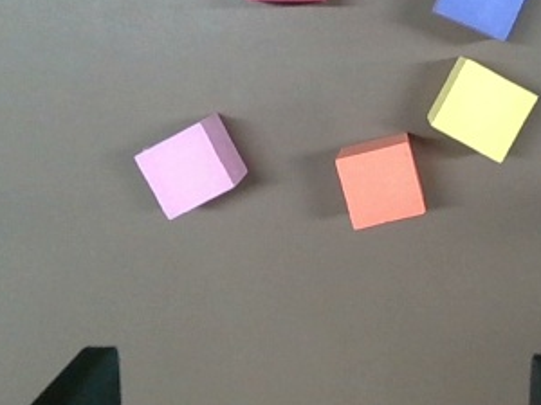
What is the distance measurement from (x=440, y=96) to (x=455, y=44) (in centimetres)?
5.4

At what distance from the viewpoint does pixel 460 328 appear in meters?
0.632

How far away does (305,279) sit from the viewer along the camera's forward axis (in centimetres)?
64.4

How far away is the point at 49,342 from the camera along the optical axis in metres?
0.698

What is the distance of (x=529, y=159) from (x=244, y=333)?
30.3 centimetres

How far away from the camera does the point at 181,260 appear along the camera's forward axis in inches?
25.90

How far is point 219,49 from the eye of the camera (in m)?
0.606

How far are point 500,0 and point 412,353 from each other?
32.7 cm

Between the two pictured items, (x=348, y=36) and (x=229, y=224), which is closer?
(x=348, y=36)

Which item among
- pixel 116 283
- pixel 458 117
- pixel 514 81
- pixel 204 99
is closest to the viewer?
pixel 458 117

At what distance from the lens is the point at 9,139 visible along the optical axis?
0.655 m

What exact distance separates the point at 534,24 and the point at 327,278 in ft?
0.948

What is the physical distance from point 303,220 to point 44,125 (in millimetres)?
245

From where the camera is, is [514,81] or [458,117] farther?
[514,81]

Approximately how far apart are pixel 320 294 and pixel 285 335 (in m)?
0.051

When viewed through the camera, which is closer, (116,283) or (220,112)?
(220,112)

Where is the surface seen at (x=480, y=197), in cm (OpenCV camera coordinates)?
(18.5, -0.4, 60.0)

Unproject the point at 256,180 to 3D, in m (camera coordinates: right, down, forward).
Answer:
(-0.010, -0.020, 0.629)

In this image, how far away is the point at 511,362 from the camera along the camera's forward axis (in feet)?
2.076

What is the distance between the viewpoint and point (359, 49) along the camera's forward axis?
586 millimetres

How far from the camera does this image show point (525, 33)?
560mm

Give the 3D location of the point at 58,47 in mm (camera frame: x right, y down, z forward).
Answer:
(-183, -136, 628)

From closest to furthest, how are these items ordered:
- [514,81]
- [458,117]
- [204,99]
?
[458,117] → [514,81] → [204,99]
